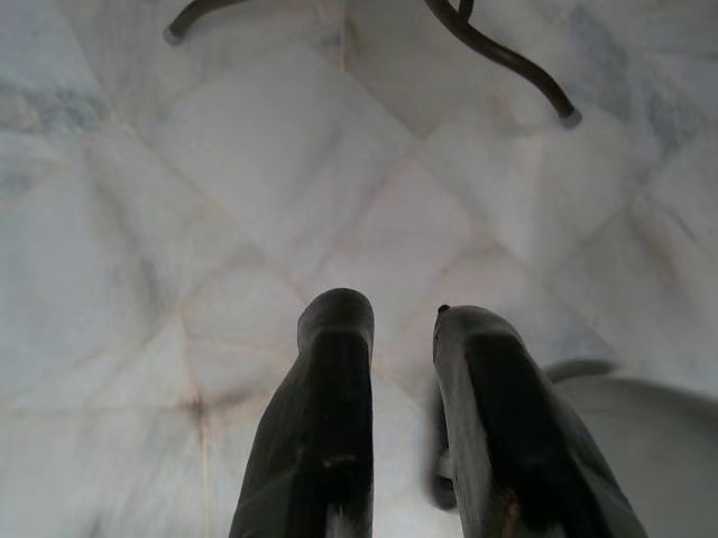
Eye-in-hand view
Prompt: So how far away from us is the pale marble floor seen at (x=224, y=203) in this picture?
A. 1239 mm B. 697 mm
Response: B. 697 mm

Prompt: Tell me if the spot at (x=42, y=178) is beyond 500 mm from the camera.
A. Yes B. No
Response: A. Yes

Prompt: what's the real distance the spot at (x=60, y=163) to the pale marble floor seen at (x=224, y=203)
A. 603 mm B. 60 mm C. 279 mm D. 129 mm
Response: C. 279 mm

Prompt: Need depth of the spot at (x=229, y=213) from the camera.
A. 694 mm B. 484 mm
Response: A. 694 mm

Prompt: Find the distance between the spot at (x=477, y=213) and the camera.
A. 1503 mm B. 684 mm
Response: B. 684 mm

